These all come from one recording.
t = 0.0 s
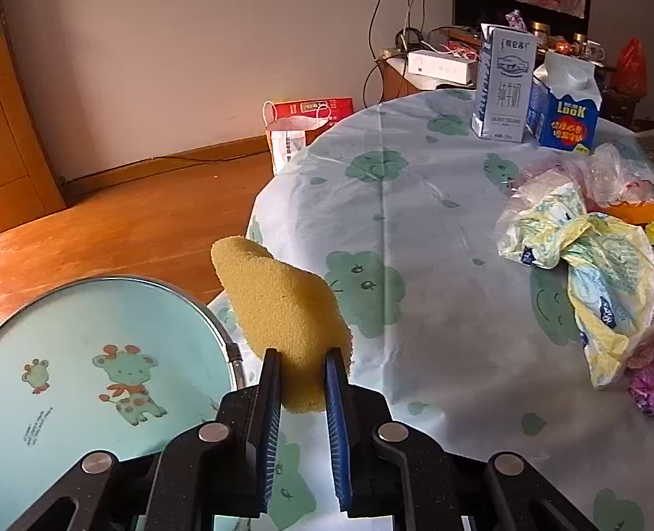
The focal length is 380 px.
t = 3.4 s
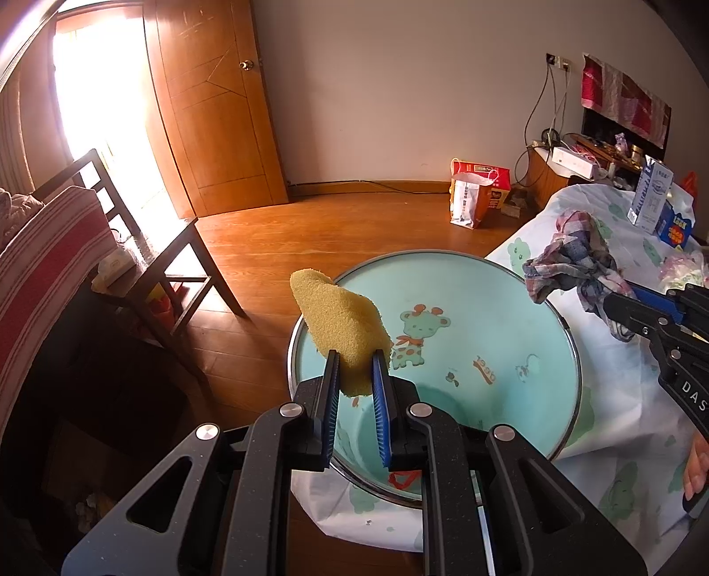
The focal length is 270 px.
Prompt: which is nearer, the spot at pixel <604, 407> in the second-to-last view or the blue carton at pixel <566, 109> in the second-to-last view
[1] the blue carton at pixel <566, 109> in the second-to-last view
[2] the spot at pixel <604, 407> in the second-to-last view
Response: 2

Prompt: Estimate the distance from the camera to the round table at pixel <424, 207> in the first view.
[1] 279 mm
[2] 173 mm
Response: 1

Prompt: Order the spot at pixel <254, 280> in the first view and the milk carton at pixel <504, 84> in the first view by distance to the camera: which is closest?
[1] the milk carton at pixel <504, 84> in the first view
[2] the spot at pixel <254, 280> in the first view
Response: 2

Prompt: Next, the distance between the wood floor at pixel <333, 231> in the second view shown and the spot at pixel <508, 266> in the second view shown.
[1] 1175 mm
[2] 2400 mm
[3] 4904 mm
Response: 1

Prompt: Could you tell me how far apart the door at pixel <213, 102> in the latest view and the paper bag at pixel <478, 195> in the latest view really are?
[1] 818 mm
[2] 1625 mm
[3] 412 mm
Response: 2

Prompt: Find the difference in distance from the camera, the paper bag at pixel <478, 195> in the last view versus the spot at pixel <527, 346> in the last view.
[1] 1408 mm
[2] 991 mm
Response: 2

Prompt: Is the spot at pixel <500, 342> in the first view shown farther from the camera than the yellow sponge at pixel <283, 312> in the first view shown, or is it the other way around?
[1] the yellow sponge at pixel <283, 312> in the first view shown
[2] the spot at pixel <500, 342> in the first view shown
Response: 2

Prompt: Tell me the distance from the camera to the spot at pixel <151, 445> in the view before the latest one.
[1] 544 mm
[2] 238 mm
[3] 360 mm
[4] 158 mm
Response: 3

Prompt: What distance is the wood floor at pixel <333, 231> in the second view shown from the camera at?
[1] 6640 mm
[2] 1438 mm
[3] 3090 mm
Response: 2

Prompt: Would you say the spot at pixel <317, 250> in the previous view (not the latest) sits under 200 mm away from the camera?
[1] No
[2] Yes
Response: 1

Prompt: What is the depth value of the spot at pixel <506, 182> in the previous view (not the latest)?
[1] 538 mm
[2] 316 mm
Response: 2

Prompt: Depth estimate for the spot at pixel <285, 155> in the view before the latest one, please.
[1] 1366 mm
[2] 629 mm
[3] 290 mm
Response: 1

